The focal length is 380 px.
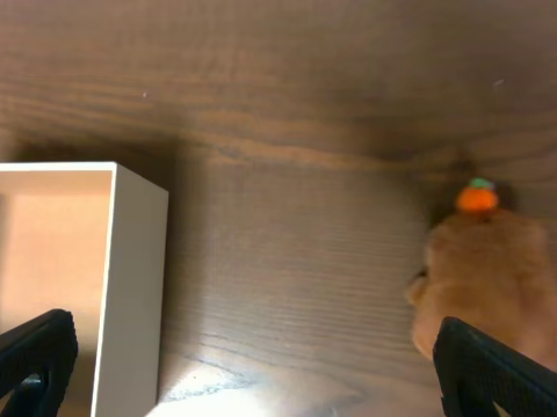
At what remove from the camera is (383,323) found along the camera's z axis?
1.012 feet

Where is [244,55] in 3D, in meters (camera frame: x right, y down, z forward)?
(-0.033, -0.146, 0.356)

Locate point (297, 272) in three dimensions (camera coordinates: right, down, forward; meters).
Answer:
(0.015, 0.054, 0.319)

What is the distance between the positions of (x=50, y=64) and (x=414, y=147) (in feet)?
1.203

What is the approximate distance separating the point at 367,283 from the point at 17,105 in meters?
0.381

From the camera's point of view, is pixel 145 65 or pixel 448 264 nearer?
pixel 448 264

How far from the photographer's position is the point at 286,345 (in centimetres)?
31.0

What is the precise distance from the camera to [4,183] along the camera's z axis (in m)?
0.294

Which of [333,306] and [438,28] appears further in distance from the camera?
[438,28]

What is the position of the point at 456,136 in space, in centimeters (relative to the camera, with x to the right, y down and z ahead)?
(15.0, -6.2, 33.0)

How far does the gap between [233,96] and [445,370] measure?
305 millimetres

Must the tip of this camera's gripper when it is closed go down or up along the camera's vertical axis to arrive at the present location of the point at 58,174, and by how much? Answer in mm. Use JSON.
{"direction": "up", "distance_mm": 59}

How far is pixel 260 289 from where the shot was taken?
0.319 metres

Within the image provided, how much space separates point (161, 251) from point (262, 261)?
0.088 metres

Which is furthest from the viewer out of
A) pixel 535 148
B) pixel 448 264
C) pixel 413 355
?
pixel 535 148

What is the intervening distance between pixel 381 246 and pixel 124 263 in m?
0.202

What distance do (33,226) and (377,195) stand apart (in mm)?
319

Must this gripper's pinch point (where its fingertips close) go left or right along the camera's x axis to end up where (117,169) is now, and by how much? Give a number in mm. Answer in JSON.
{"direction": "left", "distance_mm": 99}

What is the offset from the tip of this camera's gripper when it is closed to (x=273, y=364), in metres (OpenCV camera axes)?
(0.003, 0.093, 0.214)

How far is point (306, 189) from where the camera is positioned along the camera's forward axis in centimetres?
33.0

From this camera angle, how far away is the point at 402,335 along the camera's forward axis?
1.004 ft

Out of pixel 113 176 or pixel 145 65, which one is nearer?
pixel 113 176

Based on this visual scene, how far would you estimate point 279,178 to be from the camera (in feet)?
1.094

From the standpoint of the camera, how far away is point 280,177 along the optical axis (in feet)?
1.095

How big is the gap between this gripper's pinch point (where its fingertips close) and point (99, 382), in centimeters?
17.7

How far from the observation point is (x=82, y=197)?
13.42 inches

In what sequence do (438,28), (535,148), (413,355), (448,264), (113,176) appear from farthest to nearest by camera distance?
(438,28) → (535,148) → (413,355) → (448,264) → (113,176)
